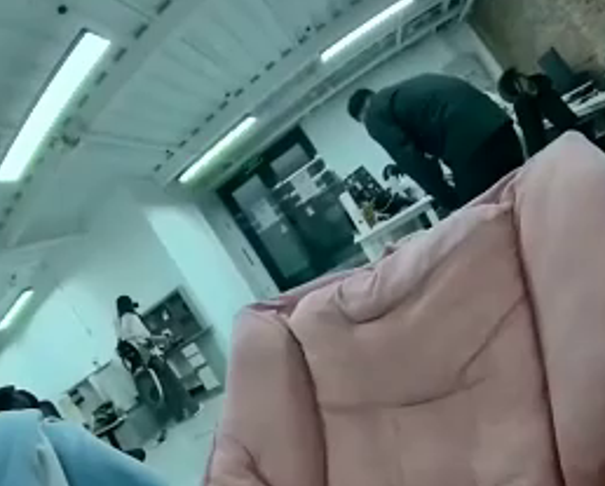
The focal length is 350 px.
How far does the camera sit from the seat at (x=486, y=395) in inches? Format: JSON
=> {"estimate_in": 16.0}
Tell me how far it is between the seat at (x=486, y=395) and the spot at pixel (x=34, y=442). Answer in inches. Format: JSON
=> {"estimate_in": 18.5}
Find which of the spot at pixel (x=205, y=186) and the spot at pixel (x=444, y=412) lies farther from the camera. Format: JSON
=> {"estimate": "spot at pixel (x=205, y=186)"}
